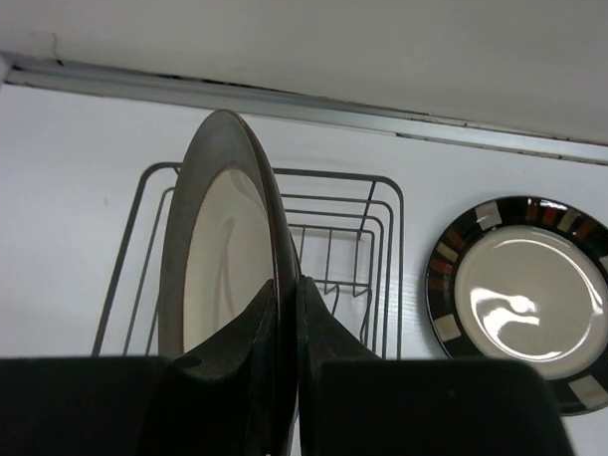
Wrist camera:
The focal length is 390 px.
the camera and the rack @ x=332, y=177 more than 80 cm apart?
no
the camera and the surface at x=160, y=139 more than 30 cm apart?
yes
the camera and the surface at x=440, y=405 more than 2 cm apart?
yes
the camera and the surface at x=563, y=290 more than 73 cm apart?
no
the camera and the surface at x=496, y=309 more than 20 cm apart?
yes
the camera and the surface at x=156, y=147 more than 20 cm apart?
yes
